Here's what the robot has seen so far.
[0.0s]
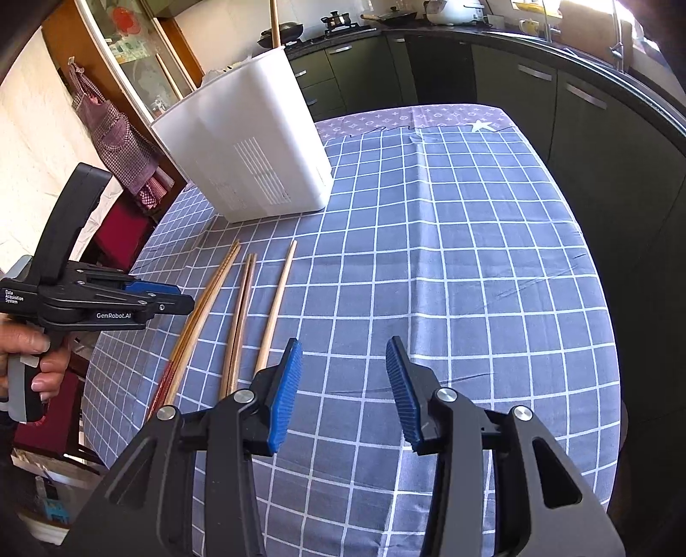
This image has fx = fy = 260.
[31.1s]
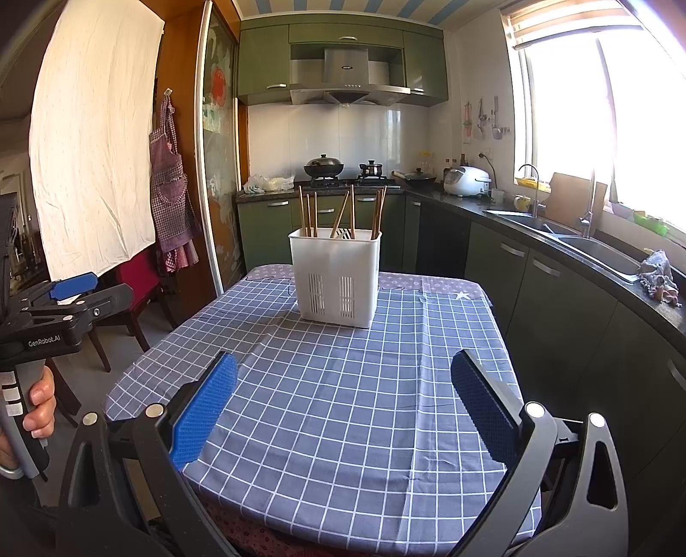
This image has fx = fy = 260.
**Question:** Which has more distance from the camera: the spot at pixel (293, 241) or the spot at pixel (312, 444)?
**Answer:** The spot at pixel (293, 241)

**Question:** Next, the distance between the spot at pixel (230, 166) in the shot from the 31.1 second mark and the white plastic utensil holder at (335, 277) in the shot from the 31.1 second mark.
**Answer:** 171cm

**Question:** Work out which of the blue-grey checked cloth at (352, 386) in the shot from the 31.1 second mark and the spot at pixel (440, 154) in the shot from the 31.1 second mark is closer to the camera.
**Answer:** The blue-grey checked cloth at (352, 386) in the shot from the 31.1 second mark

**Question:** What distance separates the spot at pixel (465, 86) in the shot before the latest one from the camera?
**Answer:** 76cm

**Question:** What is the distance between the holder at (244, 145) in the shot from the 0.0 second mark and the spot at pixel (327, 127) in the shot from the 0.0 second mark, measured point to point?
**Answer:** 24cm

